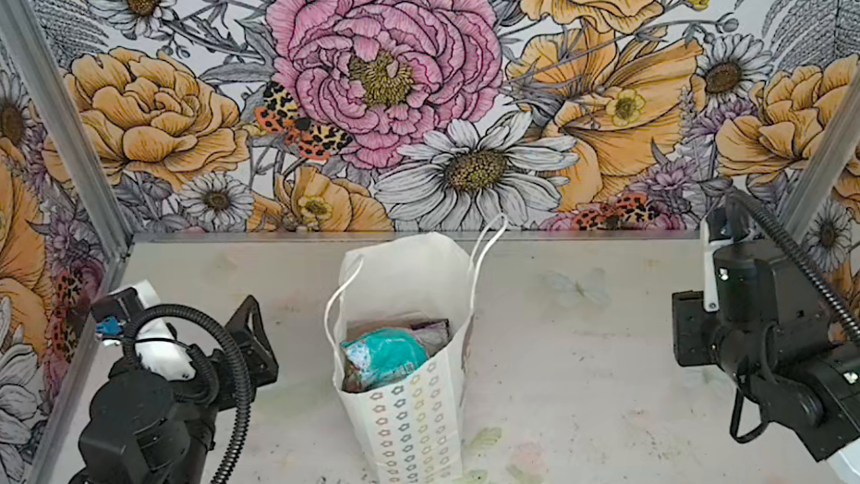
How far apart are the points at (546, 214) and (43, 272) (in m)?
0.817
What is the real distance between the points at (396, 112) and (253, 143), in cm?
23.9
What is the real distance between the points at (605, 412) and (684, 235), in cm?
44.9
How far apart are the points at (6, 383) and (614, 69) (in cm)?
96.2
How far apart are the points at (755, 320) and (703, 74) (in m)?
0.627
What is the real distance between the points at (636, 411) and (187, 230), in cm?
83.3
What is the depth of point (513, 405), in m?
1.025
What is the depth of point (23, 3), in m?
0.938
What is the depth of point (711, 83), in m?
1.054
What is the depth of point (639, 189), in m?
1.207
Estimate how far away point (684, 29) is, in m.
0.988
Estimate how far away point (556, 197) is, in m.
1.222
